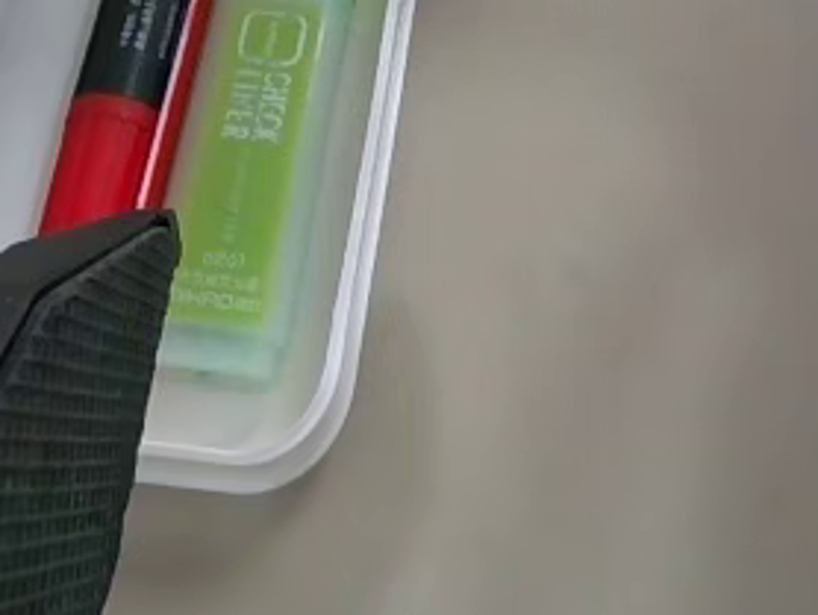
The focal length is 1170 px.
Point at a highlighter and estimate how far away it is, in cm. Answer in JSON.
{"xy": [245, 186], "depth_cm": 21.3}
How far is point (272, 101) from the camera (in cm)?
22.0
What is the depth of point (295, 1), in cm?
22.9
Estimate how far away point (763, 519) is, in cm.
20.2
